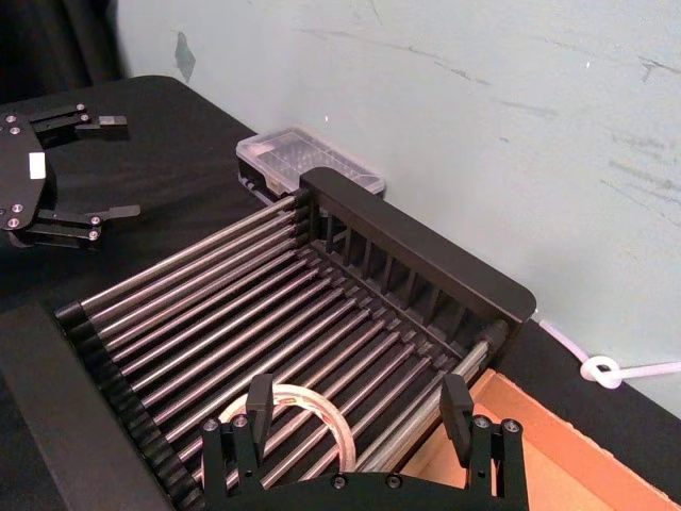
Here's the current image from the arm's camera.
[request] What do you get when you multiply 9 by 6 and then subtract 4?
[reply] Fifty (50)
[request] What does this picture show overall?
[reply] A robot gripper is held over a black rack of metal rods on a dark-covered table, with a pale ring, an orange box, a clear plastic case and a second gripper nearby.
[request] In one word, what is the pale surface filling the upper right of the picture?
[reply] Wall
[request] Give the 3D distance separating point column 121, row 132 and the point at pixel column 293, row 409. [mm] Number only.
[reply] 244
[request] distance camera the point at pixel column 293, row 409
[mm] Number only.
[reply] 300
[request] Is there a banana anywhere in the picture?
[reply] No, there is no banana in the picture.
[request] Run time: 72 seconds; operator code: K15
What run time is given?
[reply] The run time given is 72 seconds.
